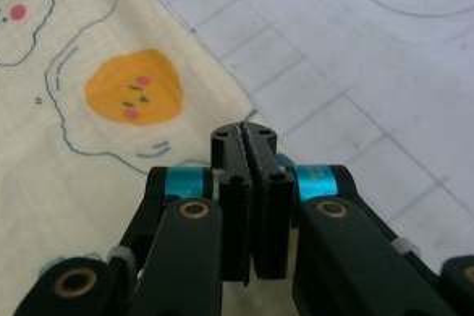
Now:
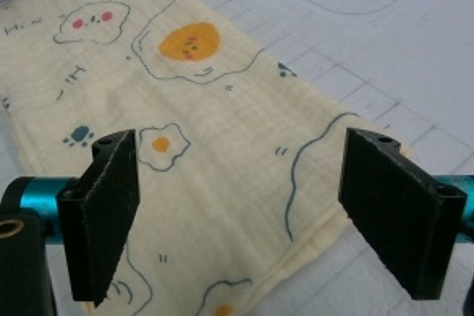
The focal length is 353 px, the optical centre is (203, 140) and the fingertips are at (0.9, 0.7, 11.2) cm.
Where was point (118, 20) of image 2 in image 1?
[34, 21]
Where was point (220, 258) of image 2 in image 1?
out of view
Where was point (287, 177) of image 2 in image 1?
out of view
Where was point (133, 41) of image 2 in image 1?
[49, 66]
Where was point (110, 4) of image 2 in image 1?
out of view
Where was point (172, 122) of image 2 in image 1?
[92, 251]
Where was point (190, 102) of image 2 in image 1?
[124, 216]
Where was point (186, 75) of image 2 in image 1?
[124, 153]
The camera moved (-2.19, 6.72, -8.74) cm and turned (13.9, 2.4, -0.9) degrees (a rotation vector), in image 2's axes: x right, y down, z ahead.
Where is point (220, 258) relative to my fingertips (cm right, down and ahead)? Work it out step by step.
In image 1: out of view, so can't triangulate
Depth by eye ≈ 13.2 cm
Right of the camera = (x - centre x) * depth / focal length = (220 - 203) * 13.2 / 353 = 0.6 cm
Down from the camera = (y - centre y) * depth / focal length = (258 - 140) * 13.2 / 353 = 4.4 cm
Offset = (right, down, depth) - fingertips = (0.6, 4.4, 13.2) - (0.9, 0.7, 11.2) = (-0.3, 3.7, 2.0) cm
Would the fingertips close on that exact spot? no
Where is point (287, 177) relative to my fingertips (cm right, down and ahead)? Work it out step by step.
In image 1: out of view, so can't triangulate
Depth by eye ≈ 15.0 cm
Right of the camera = (x - centre x) * depth / focal length = (287 - 203) * 15.0 / 353 = 3.6 cm
Down from the camera = (y - centre y) * depth / focal length = (177 - 140) * 15.0 / 353 = 1.6 cm
Offset = (right, down, depth) - fingertips = (3.6, 1.6, 15.0) - (0.9, 0.7, 11.2) = (2.7, 0.9, 3.8) cm
Would the fingertips close on that exact spot? no
